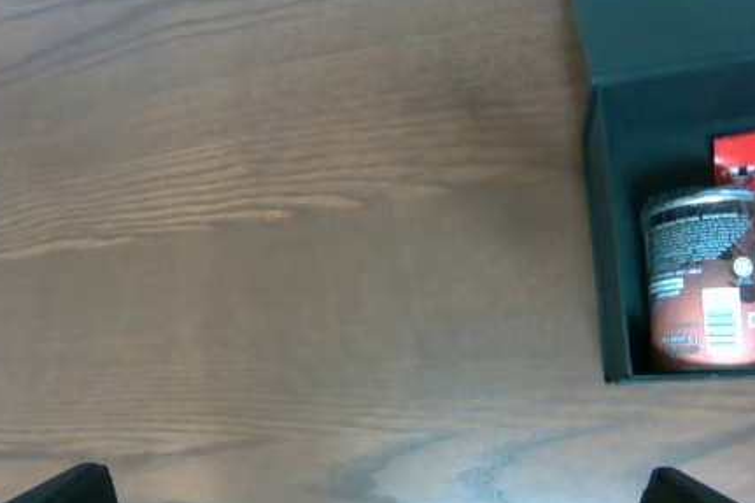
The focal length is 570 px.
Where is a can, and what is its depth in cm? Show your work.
Position in the image: (701, 223)
Opposite edges: (701, 188), (715, 368)
Apparent span = √((715 - 701)² + (368 - 188)²) = 181 px
Physical span ≈ 10.2 cm
Distance = focal length · physical span / apparent span = 570 · 10.2 / 181 = 32.1 cm
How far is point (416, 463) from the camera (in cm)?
41.6
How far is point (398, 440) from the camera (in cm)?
42.2
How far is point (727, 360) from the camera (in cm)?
30.9
